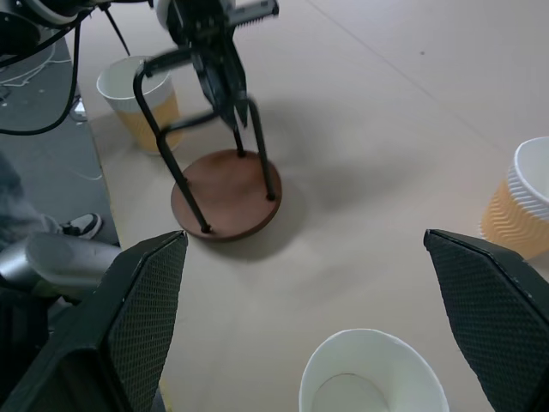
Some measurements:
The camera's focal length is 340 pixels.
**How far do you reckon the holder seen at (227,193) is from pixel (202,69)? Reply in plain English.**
About 115 millimeters apart.

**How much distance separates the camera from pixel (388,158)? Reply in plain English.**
Pixel (388,158) sits about 362 millimeters away.

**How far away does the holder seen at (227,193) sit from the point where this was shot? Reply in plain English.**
Its depth is about 327 millimeters.

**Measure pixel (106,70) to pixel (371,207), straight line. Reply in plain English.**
Approximately 299 millimeters.

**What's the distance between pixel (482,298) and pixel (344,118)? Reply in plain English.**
Straight line: 350 millimeters.

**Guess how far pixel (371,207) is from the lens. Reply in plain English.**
Roughly 328 millimeters from the viewpoint.

